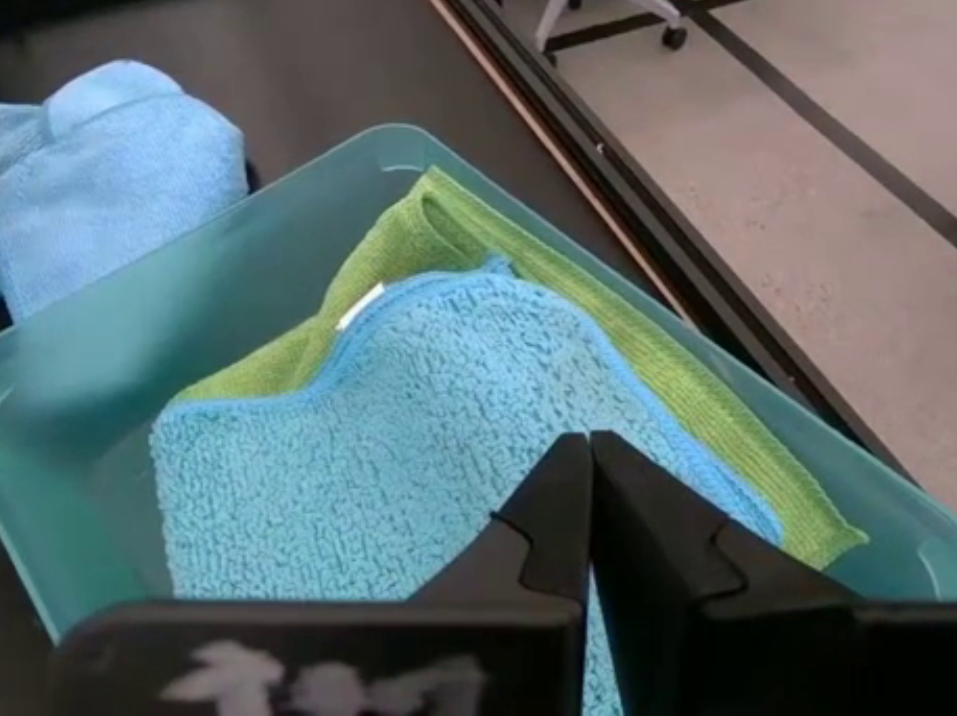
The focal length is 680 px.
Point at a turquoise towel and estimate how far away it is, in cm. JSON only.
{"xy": [333, 483], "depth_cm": 20.1}
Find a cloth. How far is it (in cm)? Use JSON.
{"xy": [113, 161], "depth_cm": 32.1}
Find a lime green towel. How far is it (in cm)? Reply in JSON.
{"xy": [439, 232], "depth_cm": 25.2}
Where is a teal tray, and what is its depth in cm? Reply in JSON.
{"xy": [53, 393], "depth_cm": 22.8}
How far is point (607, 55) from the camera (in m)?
1.873
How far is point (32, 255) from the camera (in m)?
0.301
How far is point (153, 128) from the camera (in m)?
0.331
